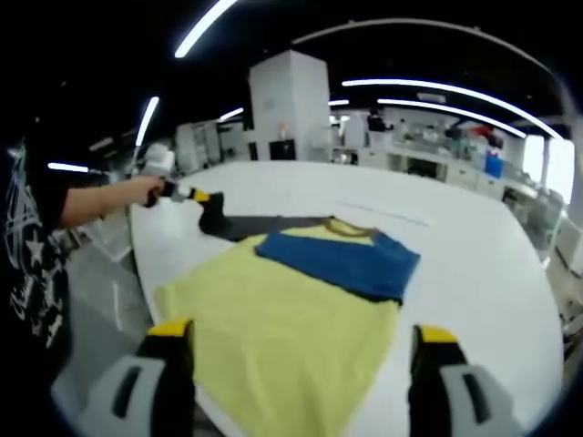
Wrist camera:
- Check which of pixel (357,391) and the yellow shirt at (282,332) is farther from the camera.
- Looks like the yellow shirt at (282,332).
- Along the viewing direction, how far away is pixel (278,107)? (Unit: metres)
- It's about 2.52m away.
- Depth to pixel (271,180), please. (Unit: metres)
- Roughly 0.92m.
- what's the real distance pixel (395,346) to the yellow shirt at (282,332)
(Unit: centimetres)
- Somewhere around 15cm.
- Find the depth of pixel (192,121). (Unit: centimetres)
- I'd say 424cm.
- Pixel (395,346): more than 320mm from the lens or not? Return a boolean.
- False
